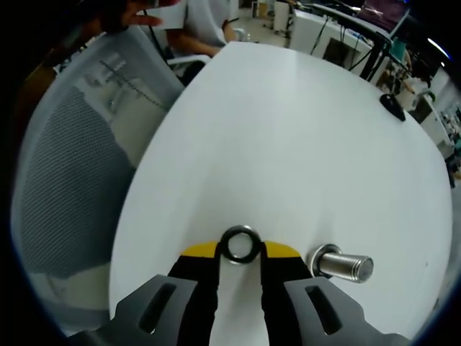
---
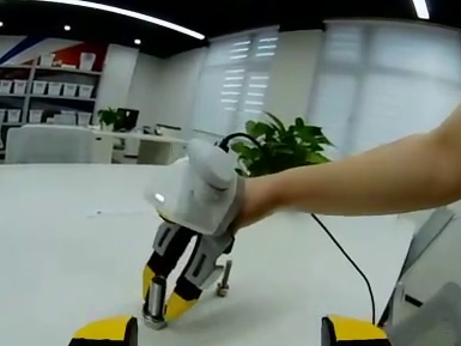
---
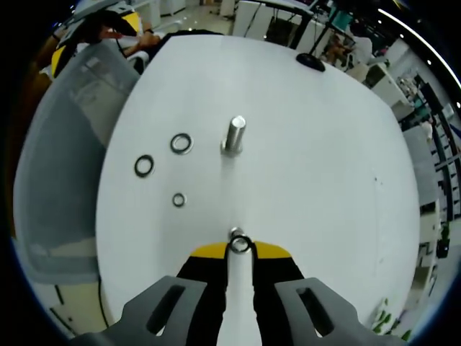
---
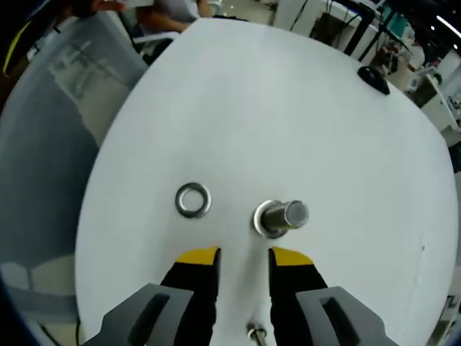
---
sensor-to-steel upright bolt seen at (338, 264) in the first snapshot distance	3 inches.
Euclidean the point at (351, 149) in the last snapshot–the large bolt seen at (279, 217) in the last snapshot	7 inches.
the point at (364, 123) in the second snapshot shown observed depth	86 inches.
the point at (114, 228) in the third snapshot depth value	6 inches.
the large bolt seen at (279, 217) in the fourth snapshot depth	4 inches.
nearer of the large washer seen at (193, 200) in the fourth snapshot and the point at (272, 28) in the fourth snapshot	The large washer seen at (193, 200) in the fourth snapshot.
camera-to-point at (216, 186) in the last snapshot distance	7 inches.
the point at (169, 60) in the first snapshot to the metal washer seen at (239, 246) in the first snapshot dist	30 inches.
